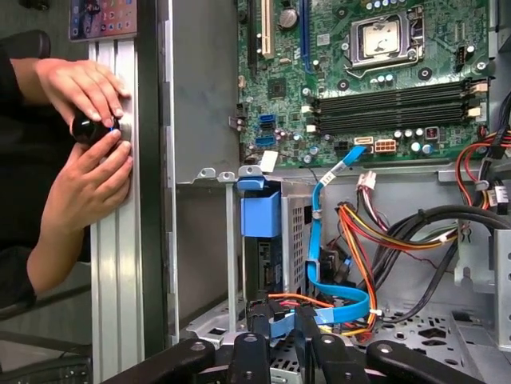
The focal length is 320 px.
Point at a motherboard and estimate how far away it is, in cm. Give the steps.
Location: (387, 76)
Endpoints: (238, 84), (488, 84)
Span in pixels = 488 - 238 = 250 px
True span: about 24.6 cm
Distance from the camera = focal length * true span / span in pixels = 320 * 24.6 / 250 = 31.5 cm
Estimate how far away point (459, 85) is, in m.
0.28
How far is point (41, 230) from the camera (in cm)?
50.5
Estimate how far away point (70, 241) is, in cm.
52.1
